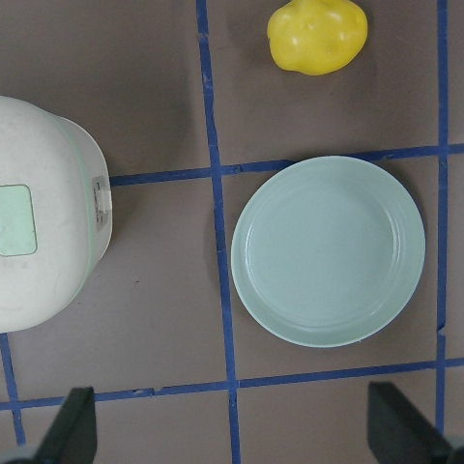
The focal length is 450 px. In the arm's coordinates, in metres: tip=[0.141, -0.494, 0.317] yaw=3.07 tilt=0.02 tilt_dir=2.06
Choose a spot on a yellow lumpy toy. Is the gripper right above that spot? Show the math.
Yellow lumpy toy: at (317, 34)
Where the gripper would land: (205, 254)
Offset right in the image ≈ 0.102 m
Offset up in the image ≈ 0.208 m
Image right, in the arm's axes = (cos(yaw), sin(yaw)) = (cos(3.07), sin(3.07)) = (-0.997, 0.072)
Image up, in the arm's axes = (-sin(yaw), cos(yaw)) = (-0.072, -0.997)
Move = offset right × image right + offset up × image up = 0.102 × (-0.997, 0.072) + 0.208 × (-0.072, -0.997) = (-0.117, -0.200) m
New position = tip + move = (0.141, -0.494) + (-0.117, -0.200) = (0.024, -0.694) m
Distance to move = √((-0.117)² + (-0.200)²) = 0.232 m
Lined up (within 0.02 m)? 0.232 ≥ 0.02, so no
